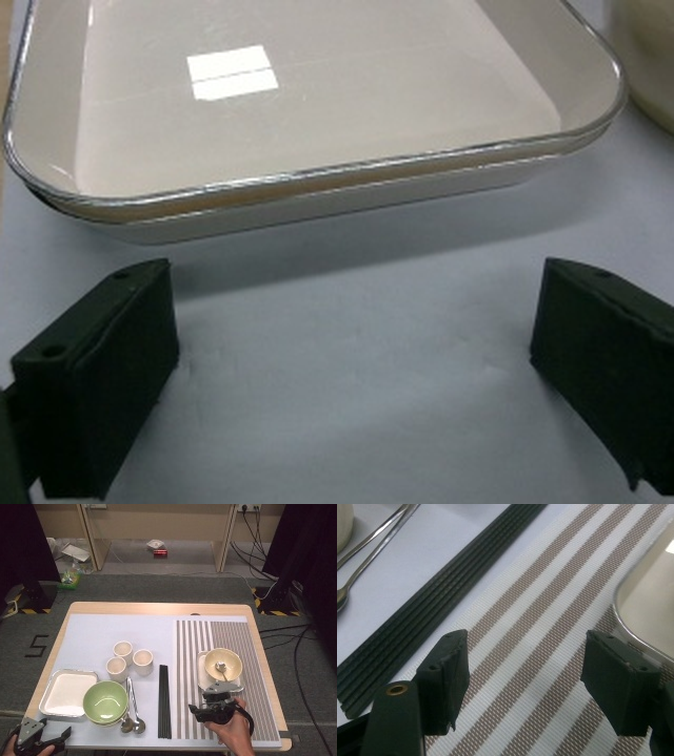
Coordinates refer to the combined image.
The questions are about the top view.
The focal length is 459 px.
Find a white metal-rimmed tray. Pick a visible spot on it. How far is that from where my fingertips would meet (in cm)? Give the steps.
Where the fingertips would meet: at (359, 282), depth ≈ 11.4 cm
White metal-rimmed tray: at (296, 95), depth ≈ 14.4 cm
Forward = object depth - fingertip depth = 14.4 - 11.4 = 3.0 cm
Right of the fingertips ≈ -1.7 cm
Down from the fingertips ≈ -5.7 cm
Straight-line distance = sqrt(forward^2 + right^2 + down^2) = sqrt(3.0^2 + (-1.7)^2 + (-5.7)^2) = 6.7 cm
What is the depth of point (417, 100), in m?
0.144
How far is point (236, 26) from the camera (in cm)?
16.2
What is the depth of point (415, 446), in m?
0.092
